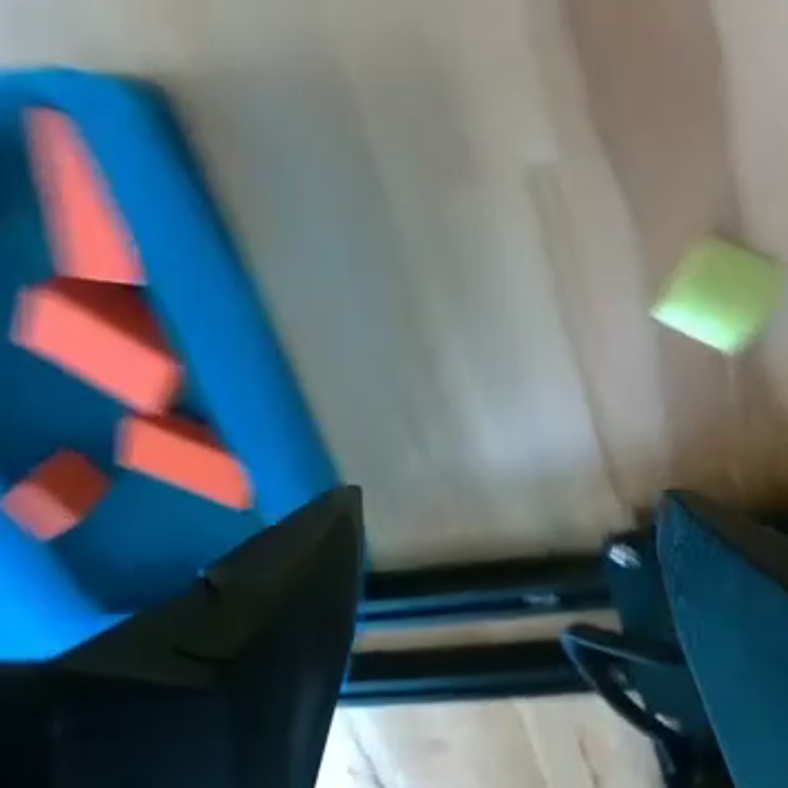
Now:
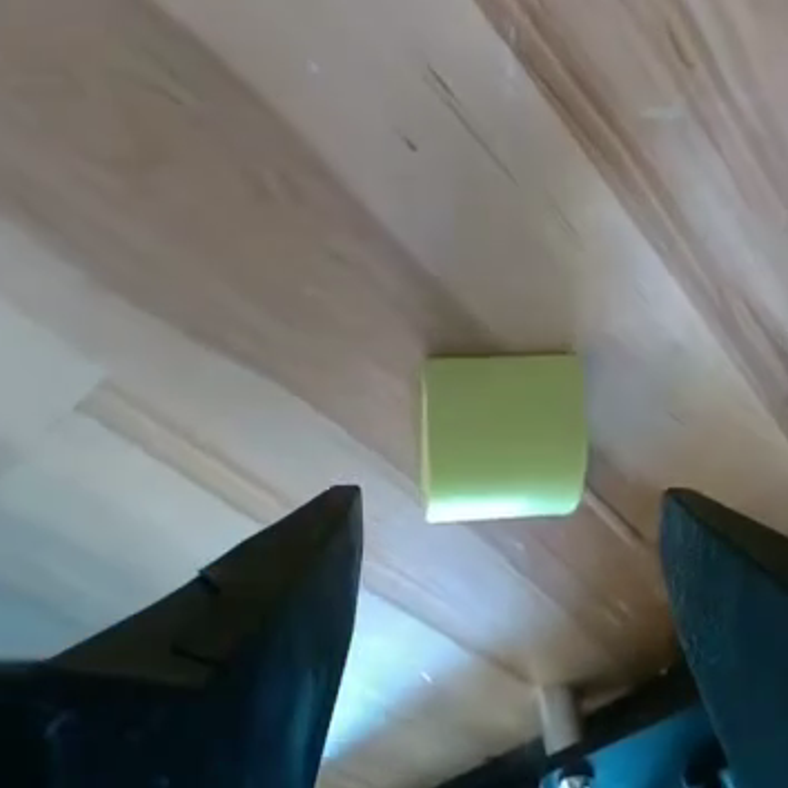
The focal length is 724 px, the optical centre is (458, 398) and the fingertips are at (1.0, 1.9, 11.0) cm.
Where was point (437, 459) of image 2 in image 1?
[677, 288]
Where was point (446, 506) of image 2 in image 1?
[666, 311]
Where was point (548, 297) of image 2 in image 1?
[787, 226]
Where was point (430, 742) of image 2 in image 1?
[527, 512]
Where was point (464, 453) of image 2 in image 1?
[692, 291]
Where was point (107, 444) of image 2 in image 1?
[523, 213]
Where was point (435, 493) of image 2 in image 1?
[667, 301]
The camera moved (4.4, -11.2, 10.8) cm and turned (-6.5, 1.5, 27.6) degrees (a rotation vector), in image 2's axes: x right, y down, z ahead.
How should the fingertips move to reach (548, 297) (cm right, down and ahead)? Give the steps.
In image 1: (787, 226)
Lens distortion: small
Without the rotation = (787, 226) rotated by (6.5, -1.5, -27.6) degrees = (639, 6)
Parallax in y = 6 - 297 = -291 px
Pixels from centre = 6 - 398 = -392 px
Depth = (focal length * move down - pixels from centre * move ahead) / parallax = (724 * (-11.2) - (-392) * 10.8) / (-291) = (-8108.8 - (-4233.6)) / (-291) = -3875.2 / (-291) = 13.3 cm
Right of the camera = (x - centre x) * depth / focal length = (548 - 458) * 13.3 / 724 = 1.7 cm
Down from the camera = (y - centre y) * depth / focal length = (297 - 398) * 13.3 / 724 = -1.9 cm
Offset = (right, down, depth) - fingertips = (1.7, -1.9, 13.3) - (1.0, 1.9, 11.0) = (0.7, -3.8, 2.3) cm
Is that point where the fingertips would close? no
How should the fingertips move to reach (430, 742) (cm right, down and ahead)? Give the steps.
In image 1: (527, 512)
Lens distortion: small
Without the rotation = (527, 512) rotated by (6.5, -1.5, -27.6) degrees = (533, 392)
Parallax in y = 392 - 742 = -350 px
Pixels from centre = 392 - 398 = -6 px
Depth = (focal length * move down - pixels from centre * move ahead) / parallax = (724 * (-11.2) - (-6) * 10.8) / (-350) = (-8108.8 - (-64.8)) / (-350) = -8044 / (-350) = 23.0 cm
Right of the camera = (x - centre x) * depth / focal length = (430 - 458) * 23.0 / 724 = -0.9 cm
Down from the camera = (y - centre y) * depth / focal length = (742 - 398) * 23.0 / 724 = 10.9 cm
Offset = (right, down, depth) - fingertips = (-0.9, 10.9, 23.0) - (1.0, 1.9, 11.0) = (-1.9, 9.0, 12.0) cm
Is that point where the fingertips would close? no
